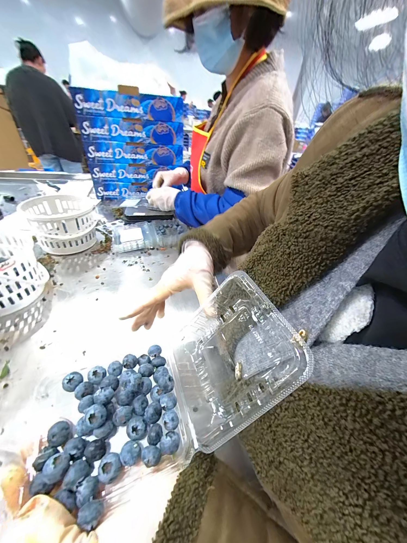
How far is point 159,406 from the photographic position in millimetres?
189

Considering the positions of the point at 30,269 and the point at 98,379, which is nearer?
the point at 98,379

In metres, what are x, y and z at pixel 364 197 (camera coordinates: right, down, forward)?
(0.119, -0.055, 0.150)

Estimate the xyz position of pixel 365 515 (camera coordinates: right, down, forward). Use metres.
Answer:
(0.078, 0.117, 0.097)

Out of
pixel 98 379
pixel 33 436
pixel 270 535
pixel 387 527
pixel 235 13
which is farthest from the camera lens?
pixel 235 13

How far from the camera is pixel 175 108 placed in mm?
740

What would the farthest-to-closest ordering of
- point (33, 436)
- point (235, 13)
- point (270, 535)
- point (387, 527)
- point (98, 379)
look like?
point (235, 13), point (33, 436), point (98, 379), point (270, 535), point (387, 527)

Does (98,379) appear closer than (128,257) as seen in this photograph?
Yes

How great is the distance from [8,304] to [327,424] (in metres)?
0.55

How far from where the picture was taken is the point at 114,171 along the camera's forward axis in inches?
32.80

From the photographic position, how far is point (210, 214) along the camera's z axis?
0.58m

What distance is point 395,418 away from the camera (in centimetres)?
9.7

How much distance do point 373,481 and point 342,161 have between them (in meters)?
0.21

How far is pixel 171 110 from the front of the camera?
755 millimetres

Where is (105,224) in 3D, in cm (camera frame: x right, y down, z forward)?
(-34.8, -16.7, 71.9)

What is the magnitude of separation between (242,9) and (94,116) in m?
0.56

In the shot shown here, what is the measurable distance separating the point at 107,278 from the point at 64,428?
1.303 feet

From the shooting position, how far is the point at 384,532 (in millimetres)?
90

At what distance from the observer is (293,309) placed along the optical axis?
0.624 ft

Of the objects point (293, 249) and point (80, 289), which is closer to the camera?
point (293, 249)

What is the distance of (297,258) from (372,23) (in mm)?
681

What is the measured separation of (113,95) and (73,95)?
123mm

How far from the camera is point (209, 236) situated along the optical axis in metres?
0.30
